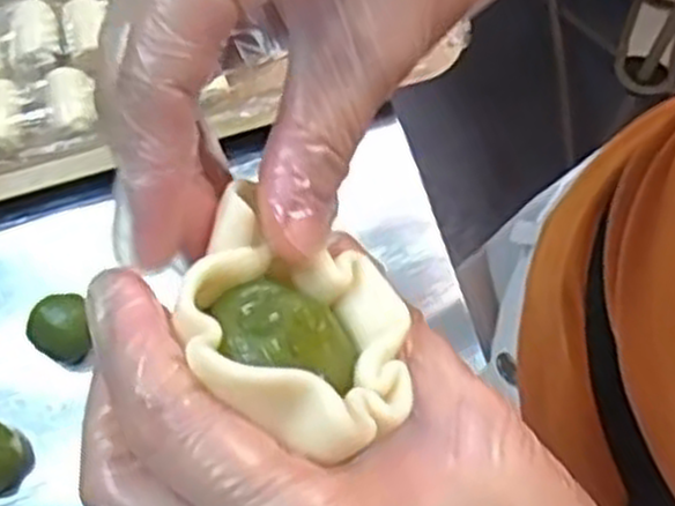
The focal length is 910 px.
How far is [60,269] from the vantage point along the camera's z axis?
104.9cm

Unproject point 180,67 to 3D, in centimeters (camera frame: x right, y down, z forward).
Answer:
(-3.1, -3.6, 17.9)

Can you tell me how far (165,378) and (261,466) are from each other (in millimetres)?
24

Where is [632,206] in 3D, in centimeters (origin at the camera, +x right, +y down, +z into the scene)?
(11.9, -1.9, 36.9)

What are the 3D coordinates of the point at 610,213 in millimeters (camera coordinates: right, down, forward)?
(115, -17, 384)

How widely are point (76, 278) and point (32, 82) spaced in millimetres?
488

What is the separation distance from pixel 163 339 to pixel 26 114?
0.451 metres

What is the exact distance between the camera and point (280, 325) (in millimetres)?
190

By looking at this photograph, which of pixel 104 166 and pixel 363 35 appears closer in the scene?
pixel 363 35

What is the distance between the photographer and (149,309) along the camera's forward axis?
0.183m

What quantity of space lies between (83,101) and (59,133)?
0.026 meters

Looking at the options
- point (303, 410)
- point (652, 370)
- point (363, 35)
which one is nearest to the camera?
point (303, 410)

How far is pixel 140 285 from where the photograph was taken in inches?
7.35

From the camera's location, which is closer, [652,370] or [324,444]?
[324,444]

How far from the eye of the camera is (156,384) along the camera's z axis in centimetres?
17.0

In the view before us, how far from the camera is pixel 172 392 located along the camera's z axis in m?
0.170

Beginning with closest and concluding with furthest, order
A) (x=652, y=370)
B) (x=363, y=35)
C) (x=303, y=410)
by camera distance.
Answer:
(x=303, y=410)
(x=363, y=35)
(x=652, y=370)

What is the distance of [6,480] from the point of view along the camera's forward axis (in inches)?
20.77

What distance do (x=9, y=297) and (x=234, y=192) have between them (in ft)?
2.976

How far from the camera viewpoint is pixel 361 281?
206 millimetres

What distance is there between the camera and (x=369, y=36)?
19.7 centimetres

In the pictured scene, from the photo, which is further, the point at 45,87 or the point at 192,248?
the point at 45,87
